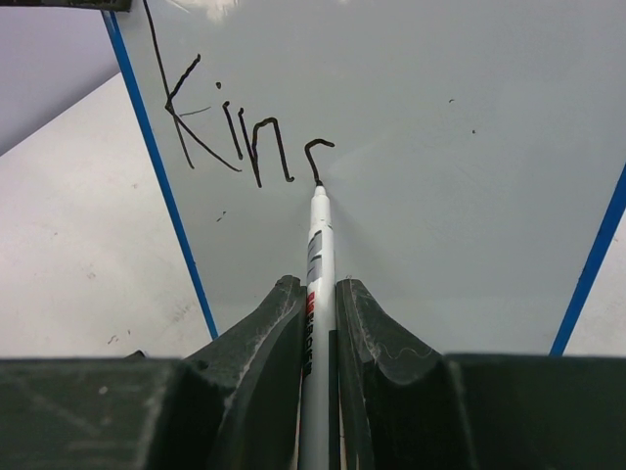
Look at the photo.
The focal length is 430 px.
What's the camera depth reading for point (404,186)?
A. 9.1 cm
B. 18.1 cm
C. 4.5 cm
B

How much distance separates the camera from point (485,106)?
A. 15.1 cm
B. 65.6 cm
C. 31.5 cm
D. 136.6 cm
A

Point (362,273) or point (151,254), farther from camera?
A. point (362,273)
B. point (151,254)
B

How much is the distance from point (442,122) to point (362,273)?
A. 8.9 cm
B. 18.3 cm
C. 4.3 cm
A

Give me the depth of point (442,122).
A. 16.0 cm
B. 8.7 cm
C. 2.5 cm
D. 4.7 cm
A

